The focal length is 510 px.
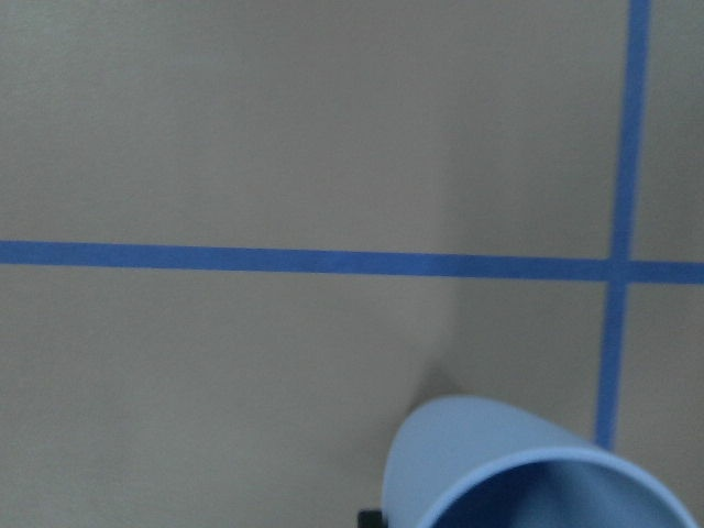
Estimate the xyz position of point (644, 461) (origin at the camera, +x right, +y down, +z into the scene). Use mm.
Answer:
(133, 88, 232)

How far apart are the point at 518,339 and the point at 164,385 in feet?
0.518

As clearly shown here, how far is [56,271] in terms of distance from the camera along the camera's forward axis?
0.728 ft

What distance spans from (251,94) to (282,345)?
0.362ft

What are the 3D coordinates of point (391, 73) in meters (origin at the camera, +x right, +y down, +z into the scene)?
(0.017, -0.084, 0.222)

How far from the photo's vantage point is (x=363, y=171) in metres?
0.224

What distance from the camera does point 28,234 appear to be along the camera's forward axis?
22.1 centimetres

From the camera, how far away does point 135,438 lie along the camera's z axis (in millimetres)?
225

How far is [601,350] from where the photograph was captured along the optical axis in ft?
0.752

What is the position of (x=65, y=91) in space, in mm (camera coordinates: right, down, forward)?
(-123, -75, 219)

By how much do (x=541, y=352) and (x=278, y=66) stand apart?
171 mm

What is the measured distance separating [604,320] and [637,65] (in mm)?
114

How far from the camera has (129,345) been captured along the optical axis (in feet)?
0.734

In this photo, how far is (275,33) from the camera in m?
0.221

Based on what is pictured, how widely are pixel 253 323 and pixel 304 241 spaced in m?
0.043

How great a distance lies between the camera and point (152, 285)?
22.3cm

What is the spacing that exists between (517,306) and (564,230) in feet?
0.130

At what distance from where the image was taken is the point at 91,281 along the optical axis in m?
0.222
